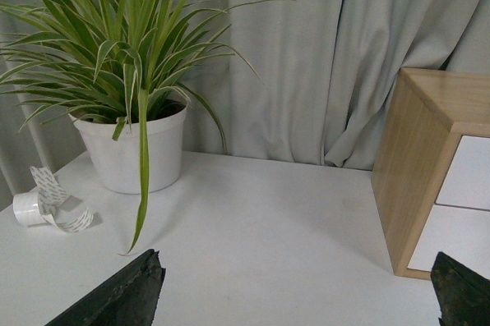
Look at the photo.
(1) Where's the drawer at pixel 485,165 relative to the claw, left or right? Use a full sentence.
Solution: From the hand's current position, the drawer at pixel 485,165 is to the right.
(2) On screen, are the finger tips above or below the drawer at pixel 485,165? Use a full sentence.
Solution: The finger tips appear below the drawer at pixel 485,165 in the camera image.
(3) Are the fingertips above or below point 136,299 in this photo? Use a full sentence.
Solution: In the photo, the fingertips are above point 136,299.
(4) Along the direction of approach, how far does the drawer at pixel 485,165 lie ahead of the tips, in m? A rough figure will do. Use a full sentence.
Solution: Ignoring sideways offset, the drawer at pixel 485,165 is ahead of the fingertips along the tool axis by 0.21 metres.
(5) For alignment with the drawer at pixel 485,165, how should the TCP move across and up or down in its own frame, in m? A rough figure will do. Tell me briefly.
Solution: Go 0.21 metres to the right and 0.06 metres down.
